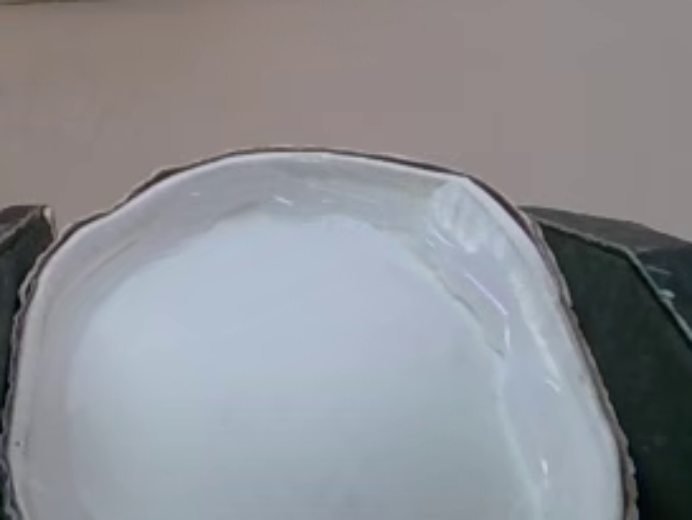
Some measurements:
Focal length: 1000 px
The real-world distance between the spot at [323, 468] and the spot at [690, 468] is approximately 25 mm.
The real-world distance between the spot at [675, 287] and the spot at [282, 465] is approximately 31 mm.
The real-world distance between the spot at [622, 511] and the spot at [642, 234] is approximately 24 mm.
